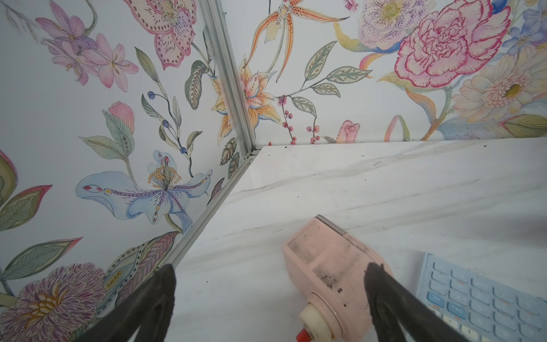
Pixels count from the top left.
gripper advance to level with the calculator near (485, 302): 2.8 centimetres
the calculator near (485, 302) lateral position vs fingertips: Right 17.1 centimetres
